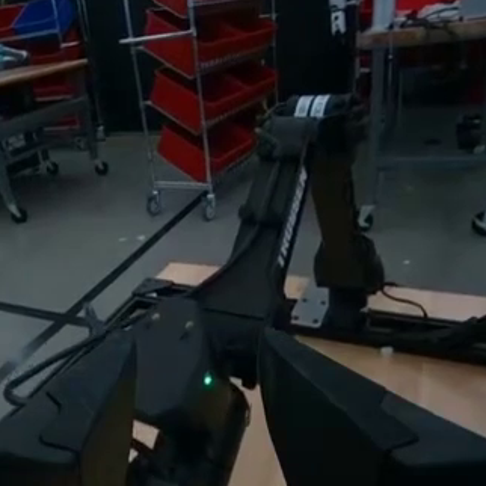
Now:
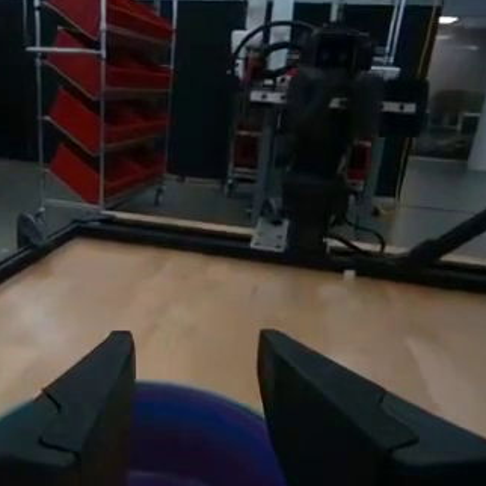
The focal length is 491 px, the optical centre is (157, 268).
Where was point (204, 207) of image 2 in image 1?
hidden
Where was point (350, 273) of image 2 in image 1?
[388, 351]
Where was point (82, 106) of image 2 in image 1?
[180, 86]
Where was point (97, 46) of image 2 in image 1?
[186, 24]
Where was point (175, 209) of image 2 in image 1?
hidden
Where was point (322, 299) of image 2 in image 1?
hidden
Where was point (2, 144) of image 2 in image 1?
[118, 118]
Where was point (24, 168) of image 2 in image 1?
[141, 140]
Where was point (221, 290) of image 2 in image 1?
hidden
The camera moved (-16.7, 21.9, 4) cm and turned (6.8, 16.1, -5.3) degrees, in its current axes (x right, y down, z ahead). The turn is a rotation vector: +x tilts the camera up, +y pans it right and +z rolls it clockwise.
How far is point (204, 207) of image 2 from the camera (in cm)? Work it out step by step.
Same point in image 1: hidden, so can't triangulate
Estimated depth ≈ 393.1 cm
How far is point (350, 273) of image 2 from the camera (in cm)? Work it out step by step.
Same point in image 1: (388, 351)
Lens distortion: small
Without the rotation = (388, 351) rotated by (-6.8, -16.1, 5.3) degrees = (229, 417)
Shift in y = 417 - 273 = 144 px
Pixels from centre = 417 - 268 = 149 px
Depth = (focal length × move down - pixels from centre × move ahead) / shift = (491 × 21.9 - 149 × 4) / 144 = (10752.9 - 596) / 144 = 10156.9 / 144 = 70.5 cm
